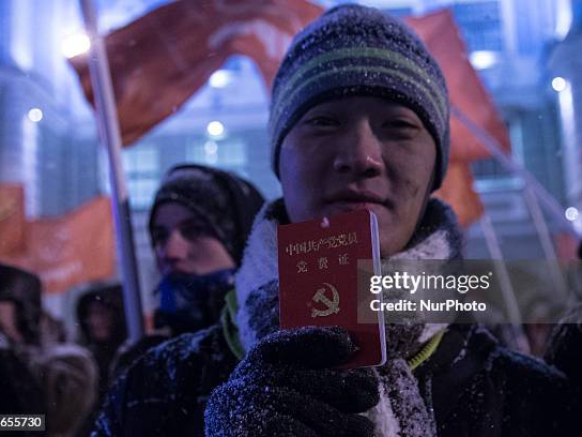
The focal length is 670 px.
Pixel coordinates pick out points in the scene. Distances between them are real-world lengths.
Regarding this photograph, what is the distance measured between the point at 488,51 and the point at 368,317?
0.76 metres

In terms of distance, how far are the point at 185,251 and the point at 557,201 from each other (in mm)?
777

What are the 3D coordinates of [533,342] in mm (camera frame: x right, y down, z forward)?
(346, 177, 947)

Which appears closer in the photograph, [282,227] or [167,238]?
[282,227]

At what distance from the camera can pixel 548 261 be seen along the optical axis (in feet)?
3.31

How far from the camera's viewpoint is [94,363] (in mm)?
1522

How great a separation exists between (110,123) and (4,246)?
35.0 inches

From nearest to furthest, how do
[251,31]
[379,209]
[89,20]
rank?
[379,209]
[89,20]
[251,31]

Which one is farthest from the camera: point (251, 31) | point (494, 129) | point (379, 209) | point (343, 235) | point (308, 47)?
point (494, 129)

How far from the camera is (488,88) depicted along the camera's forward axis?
1.52 m

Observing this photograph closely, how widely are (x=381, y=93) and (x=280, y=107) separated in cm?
15

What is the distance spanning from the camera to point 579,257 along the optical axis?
1.09 metres

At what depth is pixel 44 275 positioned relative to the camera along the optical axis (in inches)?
100

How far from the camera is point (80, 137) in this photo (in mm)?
1436

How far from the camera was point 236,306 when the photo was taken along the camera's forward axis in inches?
33.2

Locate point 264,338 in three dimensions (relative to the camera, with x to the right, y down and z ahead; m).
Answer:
(-0.02, 0.11, 0.59)

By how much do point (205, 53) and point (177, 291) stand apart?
62 cm

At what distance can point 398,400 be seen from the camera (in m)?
0.67

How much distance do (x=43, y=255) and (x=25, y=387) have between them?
1.64 meters

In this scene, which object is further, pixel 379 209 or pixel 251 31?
pixel 251 31

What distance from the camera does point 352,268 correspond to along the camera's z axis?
0.55 meters

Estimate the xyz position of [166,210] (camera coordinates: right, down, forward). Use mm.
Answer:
(-259, -17, 1384)

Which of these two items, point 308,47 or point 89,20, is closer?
point 308,47
